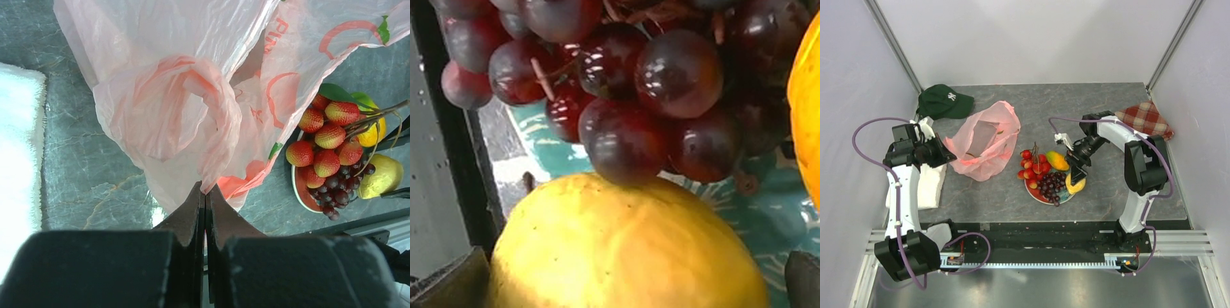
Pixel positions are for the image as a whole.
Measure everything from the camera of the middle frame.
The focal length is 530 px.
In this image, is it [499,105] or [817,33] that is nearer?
[817,33]

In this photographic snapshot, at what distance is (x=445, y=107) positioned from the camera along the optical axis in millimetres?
305

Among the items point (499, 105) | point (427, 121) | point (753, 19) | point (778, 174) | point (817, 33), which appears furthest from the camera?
point (427, 121)

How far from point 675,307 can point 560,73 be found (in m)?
0.076

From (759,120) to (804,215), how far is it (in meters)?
0.046

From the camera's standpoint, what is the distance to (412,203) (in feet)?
1.104

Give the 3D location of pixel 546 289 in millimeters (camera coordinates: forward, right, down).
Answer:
(125, -16, 32)

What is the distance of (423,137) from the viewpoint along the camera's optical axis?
0.314 metres

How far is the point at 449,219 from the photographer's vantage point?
31.8 cm

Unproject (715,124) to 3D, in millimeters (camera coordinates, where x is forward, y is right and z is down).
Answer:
(128, 24, -7)

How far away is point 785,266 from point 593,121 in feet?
0.269

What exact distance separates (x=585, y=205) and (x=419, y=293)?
4.3 centimetres

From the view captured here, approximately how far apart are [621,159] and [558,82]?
4.3 cm

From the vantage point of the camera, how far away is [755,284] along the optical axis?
0.133 m

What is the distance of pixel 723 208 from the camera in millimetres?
181

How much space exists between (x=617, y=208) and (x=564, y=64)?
0.168 feet

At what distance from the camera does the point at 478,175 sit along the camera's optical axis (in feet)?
0.992

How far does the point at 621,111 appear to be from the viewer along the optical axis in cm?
13.0

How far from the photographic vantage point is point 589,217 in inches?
5.09

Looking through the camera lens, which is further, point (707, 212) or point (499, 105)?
point (499, 105)

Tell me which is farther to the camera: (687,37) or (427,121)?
(427,121)

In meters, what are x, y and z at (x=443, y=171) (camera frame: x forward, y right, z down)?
(0.310, -0.098, 0.011)

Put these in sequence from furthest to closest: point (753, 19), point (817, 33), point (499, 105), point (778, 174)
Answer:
point (499, 105)
point (778, 174)
point (753, 19)
point (817, 33)
